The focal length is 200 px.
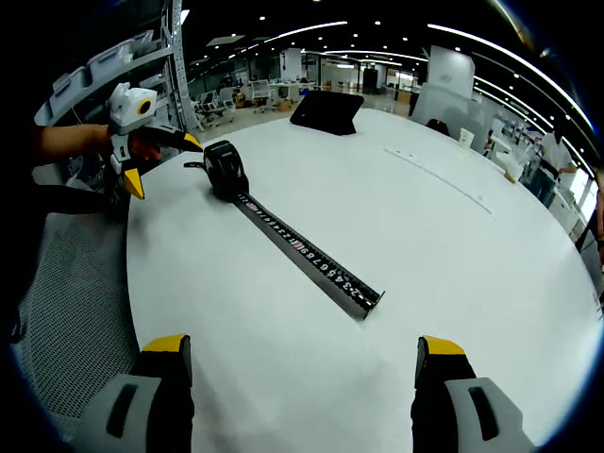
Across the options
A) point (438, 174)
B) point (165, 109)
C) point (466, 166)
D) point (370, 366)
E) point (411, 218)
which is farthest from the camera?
point (165, 109)

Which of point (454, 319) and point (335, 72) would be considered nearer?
point (454, 319)

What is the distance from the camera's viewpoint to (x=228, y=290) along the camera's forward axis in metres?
0.189

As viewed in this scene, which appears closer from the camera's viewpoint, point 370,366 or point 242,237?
point 370,366

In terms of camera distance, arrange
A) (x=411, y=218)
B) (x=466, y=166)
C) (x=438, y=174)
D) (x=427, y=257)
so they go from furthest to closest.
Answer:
(x=466, y=166), (x=438, y=174), (x=411, y=218), (x=427, y=257)

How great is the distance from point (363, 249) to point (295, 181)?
16.6cm

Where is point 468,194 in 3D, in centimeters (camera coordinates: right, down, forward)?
(35.5, -9.8, 31.6)

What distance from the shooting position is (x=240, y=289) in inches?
7.52

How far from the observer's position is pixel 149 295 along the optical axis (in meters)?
0.178

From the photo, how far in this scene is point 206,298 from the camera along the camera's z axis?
0.597 feet

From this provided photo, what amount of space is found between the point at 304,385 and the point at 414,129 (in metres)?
0.859

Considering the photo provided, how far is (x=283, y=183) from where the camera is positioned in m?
0.317

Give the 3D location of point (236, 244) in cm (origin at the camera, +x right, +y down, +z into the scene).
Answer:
(-8.1, 0.6, 23.1)

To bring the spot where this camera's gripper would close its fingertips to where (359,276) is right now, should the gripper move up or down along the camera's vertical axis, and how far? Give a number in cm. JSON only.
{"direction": "up", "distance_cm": 2.4}

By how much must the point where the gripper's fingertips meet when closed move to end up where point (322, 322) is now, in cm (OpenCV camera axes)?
(1.2, 1.2, 4.3)

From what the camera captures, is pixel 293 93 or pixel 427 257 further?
pixel 293 93

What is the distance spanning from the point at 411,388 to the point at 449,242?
0.202 metres

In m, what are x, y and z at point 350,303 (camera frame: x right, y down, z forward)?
(0.043, 0.059, 0.177)

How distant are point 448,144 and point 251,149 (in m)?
0.702

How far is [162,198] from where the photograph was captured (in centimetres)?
31.4

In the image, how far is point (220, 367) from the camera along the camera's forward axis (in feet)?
0.448

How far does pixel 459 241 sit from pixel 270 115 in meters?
3.985

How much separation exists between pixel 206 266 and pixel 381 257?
0.200m

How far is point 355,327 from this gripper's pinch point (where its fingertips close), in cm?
5.9

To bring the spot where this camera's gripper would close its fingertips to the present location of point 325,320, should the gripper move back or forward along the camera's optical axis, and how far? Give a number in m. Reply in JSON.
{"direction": "forward", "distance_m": 0.044}

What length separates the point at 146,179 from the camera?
0.393 meters

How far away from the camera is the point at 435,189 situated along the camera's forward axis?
0.318m
